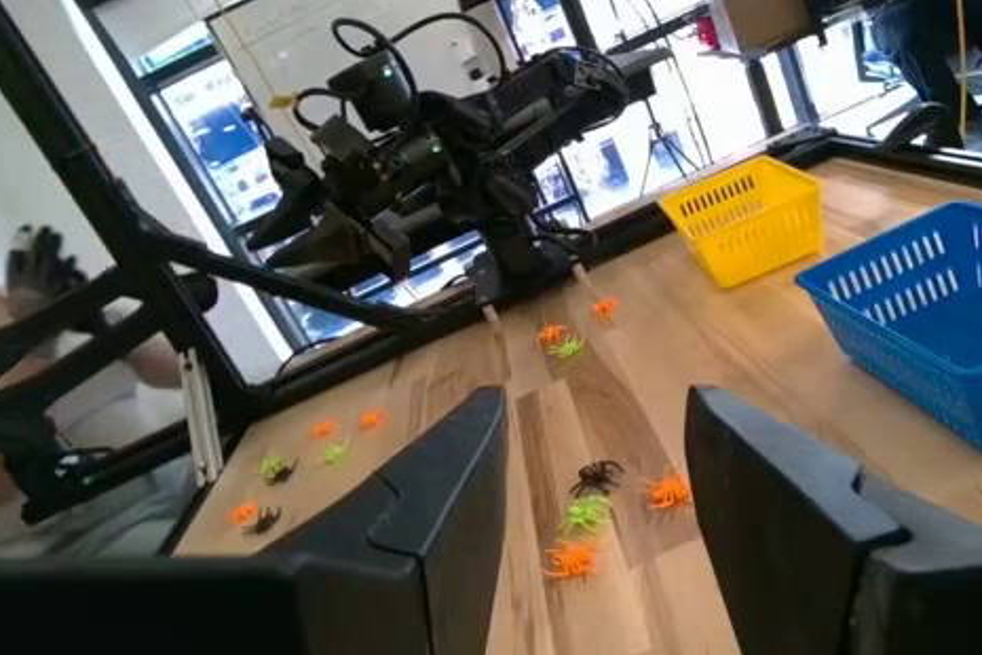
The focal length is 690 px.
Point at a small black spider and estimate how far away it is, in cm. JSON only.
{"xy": [596, 474], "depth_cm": 42.2}
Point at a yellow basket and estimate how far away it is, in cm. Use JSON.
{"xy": [765, 218], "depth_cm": 54.6}
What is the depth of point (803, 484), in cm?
7.2
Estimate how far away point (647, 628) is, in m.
0.31
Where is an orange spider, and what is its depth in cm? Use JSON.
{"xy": [573, 558], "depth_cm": 36.3}
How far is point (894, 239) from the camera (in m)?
0.41
